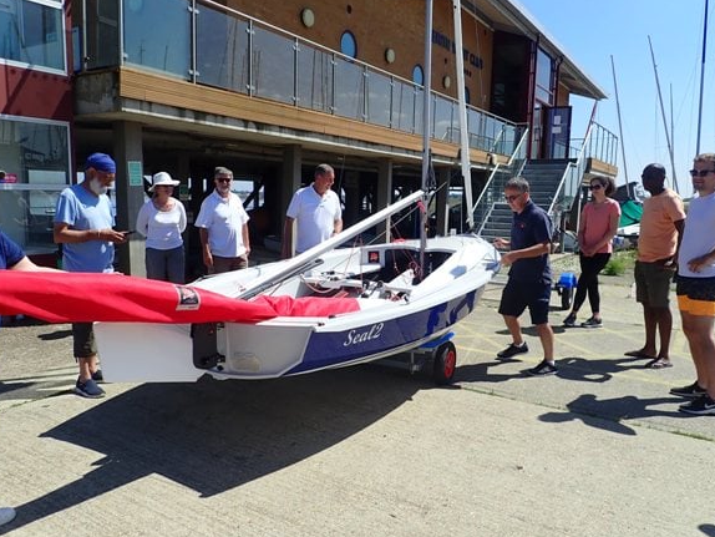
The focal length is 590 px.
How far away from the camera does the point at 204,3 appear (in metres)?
7.79

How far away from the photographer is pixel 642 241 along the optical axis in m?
5.77

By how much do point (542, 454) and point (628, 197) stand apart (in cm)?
2079

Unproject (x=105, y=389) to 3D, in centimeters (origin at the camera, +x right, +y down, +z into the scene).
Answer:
(-194, 93, 452)

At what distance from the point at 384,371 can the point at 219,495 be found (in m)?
2.39

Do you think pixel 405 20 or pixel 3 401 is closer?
pixel 3 401

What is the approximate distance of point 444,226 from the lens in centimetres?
1520

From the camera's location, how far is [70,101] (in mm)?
7235

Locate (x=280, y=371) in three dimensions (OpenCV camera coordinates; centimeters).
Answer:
(-43, 58, 334)

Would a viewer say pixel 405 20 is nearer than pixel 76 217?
No

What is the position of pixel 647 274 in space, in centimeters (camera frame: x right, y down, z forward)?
(274, 6, 568)

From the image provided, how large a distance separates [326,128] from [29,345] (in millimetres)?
6482

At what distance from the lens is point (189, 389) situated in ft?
15.1

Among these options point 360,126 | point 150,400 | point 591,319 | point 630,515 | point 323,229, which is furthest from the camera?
point 360,126

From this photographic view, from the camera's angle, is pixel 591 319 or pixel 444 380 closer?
pixel 444 380

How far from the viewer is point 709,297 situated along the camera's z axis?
435 centimetres

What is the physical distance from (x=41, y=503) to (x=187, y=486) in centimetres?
69

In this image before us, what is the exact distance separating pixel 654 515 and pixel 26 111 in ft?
23.7

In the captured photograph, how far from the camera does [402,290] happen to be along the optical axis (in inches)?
178

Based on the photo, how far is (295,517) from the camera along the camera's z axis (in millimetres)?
2843

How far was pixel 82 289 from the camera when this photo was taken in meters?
2.62

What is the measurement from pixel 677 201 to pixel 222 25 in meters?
6.10

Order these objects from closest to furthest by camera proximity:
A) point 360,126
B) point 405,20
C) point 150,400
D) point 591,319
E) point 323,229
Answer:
point 150,400 → point 323,229 → point 591,319 → point 360,126 → point 405,20
